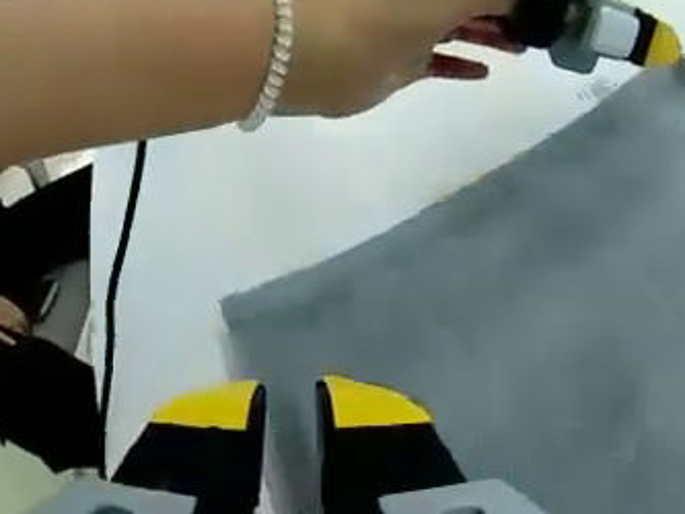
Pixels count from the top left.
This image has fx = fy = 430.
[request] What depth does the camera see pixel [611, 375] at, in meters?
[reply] Roughly 0.160 meters from the viewpoint.
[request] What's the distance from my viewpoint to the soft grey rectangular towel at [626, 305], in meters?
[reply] I'd say 0.175 meters.
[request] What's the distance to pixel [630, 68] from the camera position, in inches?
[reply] The depth is 10.1 inches.
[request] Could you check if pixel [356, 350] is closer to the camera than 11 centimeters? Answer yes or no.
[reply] no
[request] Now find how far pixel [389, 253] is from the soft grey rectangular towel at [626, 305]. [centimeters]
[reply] Roughly 12.6 centimeters in a straight line.
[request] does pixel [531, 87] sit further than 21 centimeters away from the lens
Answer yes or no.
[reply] yes
